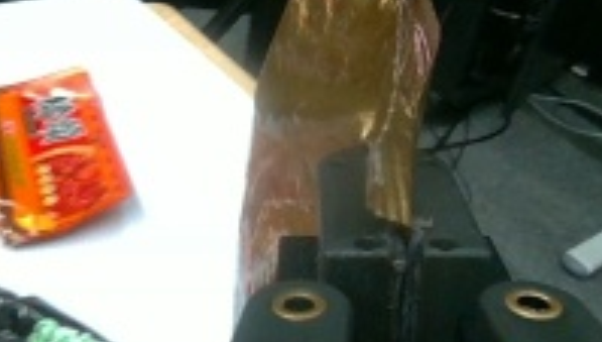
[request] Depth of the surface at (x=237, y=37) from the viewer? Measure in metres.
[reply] Around 1.857 m.
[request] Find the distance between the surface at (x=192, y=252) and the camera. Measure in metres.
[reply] Around 0.462 m.
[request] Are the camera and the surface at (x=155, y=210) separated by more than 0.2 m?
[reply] Yep.
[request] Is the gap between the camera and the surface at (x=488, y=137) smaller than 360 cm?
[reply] Yep.
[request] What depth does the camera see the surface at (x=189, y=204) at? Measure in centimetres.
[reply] Around 50.0 cm.
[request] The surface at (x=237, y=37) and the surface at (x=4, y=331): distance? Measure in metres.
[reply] Around 1.562 m.
